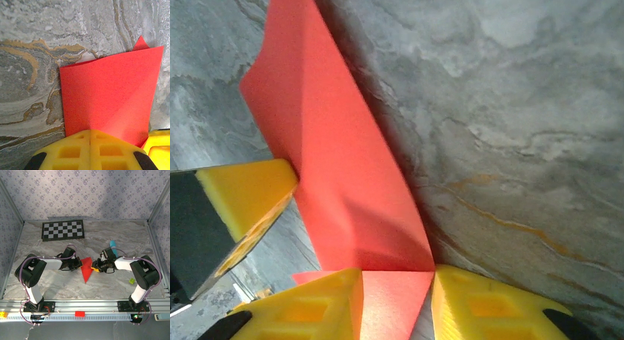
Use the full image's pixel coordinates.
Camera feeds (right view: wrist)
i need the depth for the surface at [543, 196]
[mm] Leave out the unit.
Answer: 60
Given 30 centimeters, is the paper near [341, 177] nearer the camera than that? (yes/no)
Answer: Yes.
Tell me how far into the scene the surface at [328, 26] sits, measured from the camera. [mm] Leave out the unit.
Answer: 87
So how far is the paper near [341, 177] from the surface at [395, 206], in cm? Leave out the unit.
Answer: 2.8
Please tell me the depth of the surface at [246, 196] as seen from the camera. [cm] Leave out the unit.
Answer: 12.5
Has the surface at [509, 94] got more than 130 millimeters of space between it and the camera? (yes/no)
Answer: No.
